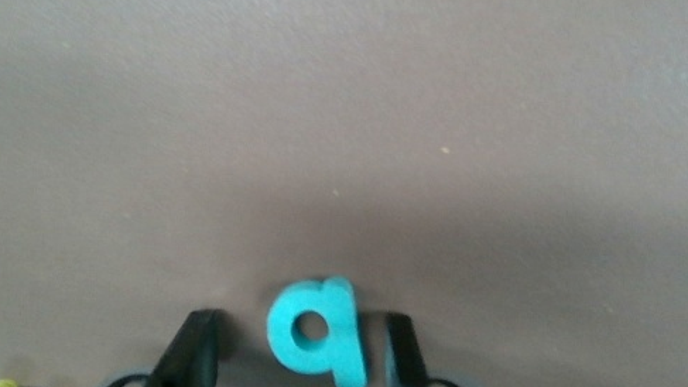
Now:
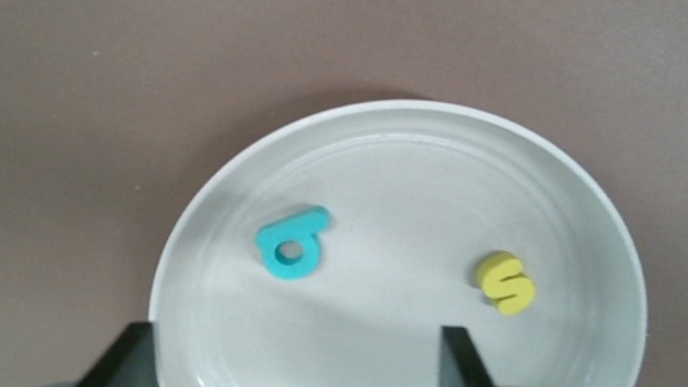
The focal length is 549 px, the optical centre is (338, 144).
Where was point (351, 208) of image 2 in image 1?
out of view
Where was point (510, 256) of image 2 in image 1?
out of view
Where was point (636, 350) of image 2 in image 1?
out of view
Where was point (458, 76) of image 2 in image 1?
out of view
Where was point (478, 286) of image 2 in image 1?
out of view
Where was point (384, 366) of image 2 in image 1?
out of view
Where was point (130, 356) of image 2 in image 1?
on the gripper
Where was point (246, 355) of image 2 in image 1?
out of view
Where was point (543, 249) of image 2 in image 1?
out of view
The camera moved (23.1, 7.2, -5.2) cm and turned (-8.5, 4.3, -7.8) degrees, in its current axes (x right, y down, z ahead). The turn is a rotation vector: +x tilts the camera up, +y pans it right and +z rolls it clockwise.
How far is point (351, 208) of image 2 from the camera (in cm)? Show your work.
Same point in image 1: out of view, so can't triangulate
Depth ≈ 22.6 cm
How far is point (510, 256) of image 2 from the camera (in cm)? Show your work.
Same point in image 1: out of view, so can't triangulate
Depth ≈ 22.9 cm
